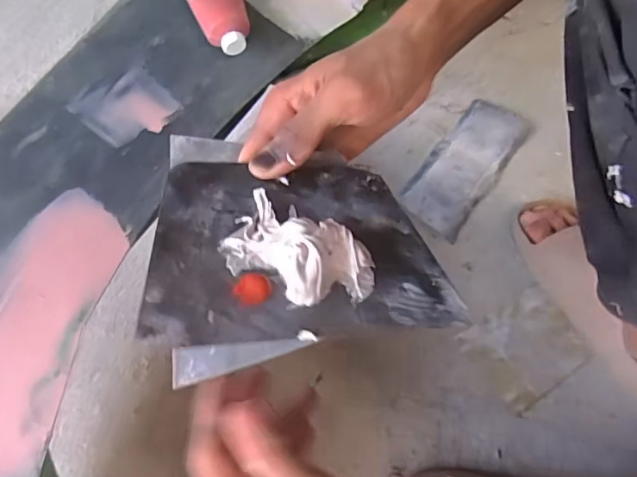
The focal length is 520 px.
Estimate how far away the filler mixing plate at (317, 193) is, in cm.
23.6
